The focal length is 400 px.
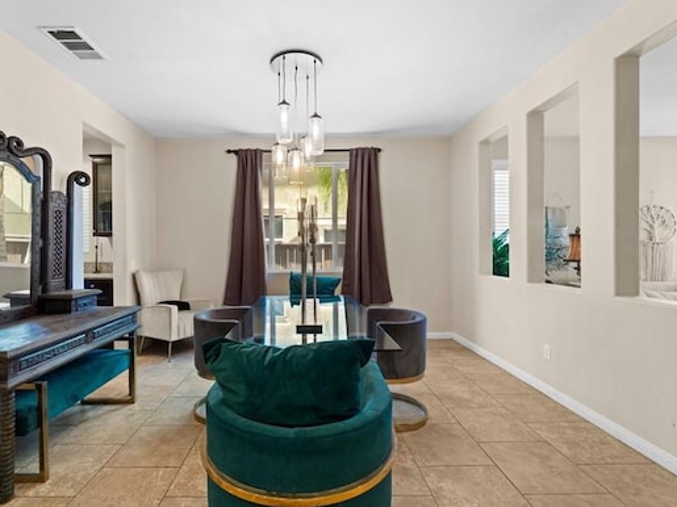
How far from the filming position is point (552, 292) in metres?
3.33

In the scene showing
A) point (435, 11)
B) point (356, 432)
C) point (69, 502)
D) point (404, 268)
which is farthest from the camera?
point (404, 268)

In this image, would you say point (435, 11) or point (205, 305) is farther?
point (205, 305)

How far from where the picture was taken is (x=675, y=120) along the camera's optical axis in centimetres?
495

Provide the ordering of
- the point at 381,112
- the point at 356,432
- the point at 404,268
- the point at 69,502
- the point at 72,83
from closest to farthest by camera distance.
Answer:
the point at 356,432, the point at 69,502, the point at 72,83, the point at 381,112, the point at 404,268

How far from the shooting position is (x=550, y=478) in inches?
86.5

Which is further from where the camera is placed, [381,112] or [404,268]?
[404,268]

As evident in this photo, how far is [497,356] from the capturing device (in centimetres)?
421

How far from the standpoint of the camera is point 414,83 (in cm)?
356

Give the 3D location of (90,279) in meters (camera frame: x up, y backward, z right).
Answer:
(-0.31, -4.59, -3.02)

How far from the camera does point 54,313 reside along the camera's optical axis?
105 inches

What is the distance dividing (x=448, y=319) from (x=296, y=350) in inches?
167

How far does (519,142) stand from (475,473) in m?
2.82

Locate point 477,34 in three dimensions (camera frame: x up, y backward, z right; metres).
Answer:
(1.49, -2.78, 0.94)

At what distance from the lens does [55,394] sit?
215cm

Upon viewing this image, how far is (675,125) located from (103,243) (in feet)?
24.2

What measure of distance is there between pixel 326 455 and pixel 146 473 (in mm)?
1365

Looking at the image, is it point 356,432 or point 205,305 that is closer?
point 356,432

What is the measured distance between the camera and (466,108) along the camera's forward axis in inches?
169

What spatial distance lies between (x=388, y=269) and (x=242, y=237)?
6.32 feet

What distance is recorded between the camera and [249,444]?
135 cm

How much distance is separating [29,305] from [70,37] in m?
1.86

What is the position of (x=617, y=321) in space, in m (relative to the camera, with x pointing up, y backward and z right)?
(-0.43, -2.67, 1.76)
